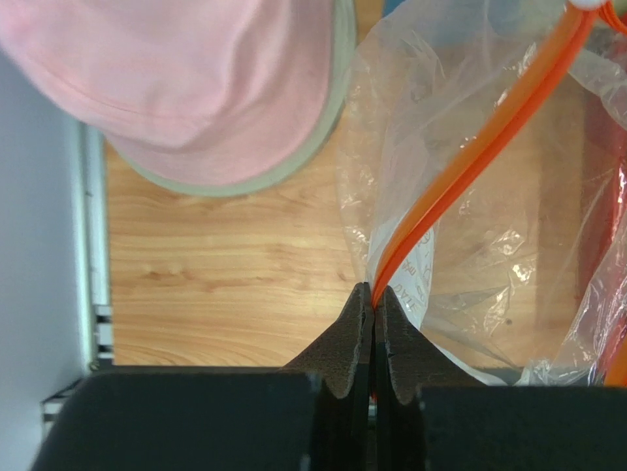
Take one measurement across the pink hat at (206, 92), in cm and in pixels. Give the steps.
Physical size: about 19.5 cm
Opposite edges: (44, 92), (329, 92)
Size in pixels = 329 - 44 = 285 px
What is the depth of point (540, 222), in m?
0.40
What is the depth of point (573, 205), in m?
0.40
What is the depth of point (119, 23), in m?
0.25
